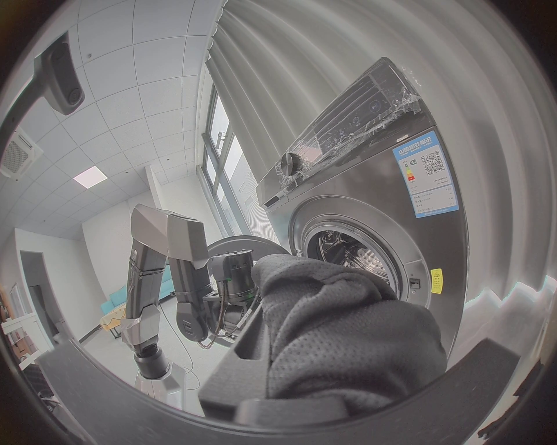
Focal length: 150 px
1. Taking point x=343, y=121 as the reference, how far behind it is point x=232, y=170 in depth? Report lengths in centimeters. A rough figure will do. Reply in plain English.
I'd say 221 cm.
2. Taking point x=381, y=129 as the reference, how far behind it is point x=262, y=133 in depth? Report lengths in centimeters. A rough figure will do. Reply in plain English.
I'd say 85 cm.
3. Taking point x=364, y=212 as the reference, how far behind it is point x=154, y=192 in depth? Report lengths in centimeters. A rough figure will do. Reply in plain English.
I'd say 227 cm.
